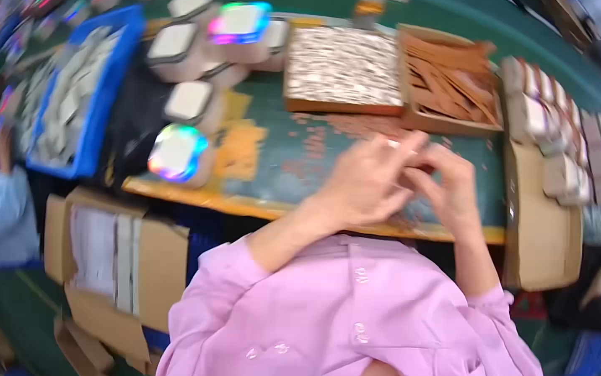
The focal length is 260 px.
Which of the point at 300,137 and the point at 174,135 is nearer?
the point at 174,135

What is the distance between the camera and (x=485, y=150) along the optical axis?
0.421 metres

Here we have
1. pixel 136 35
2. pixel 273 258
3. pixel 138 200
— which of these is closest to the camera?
pixel 273 258

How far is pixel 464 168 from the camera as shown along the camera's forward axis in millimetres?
254

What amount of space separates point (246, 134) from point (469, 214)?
14.70 inches

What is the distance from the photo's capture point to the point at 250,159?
1.428 feet

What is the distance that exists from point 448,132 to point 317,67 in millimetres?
274

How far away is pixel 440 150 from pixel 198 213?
0.738 m

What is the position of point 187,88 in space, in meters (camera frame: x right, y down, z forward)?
(-0.192, -0.165, 0.380)

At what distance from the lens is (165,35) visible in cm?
32.6

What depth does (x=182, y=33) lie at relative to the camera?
32.6 centimetres

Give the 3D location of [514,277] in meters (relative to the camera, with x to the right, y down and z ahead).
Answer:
(0.401, 0.174, 0.336)

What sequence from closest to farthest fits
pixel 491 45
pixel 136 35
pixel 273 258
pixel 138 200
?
pixel 273 258, pixel 491 45, pixel 136 35, pixel 138 200

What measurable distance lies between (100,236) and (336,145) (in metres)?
0.766

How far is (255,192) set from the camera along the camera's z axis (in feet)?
1.405

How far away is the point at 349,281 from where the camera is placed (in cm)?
28.2

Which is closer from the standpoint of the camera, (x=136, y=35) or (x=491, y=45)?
(x=491, y=45)

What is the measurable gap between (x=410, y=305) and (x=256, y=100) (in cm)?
40.6

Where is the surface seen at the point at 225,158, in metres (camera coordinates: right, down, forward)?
(-0.133, -0.052, 0.439)

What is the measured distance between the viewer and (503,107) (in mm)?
381

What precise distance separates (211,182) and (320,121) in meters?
0.218

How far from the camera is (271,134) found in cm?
44.1
